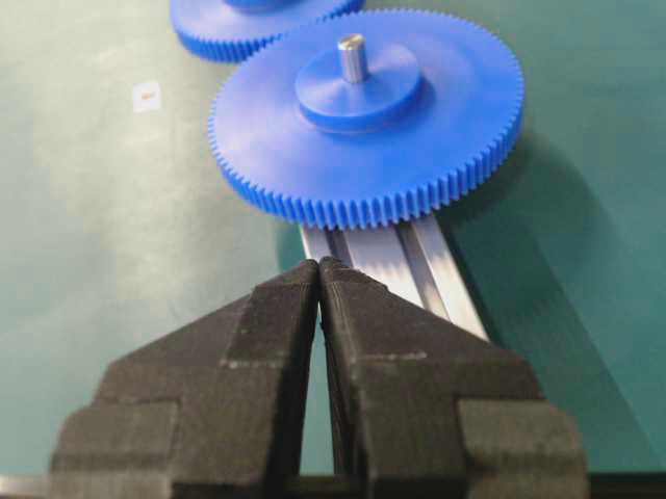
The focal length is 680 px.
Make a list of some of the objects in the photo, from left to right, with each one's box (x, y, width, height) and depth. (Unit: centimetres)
blue plastic gear: [208, 10, 315, 219], 30.5 cm
aluminum rail: [301, 215, 187, 126], 30.9 cm
metal shaft: [338, 33, 30, 50], 29.9 cm

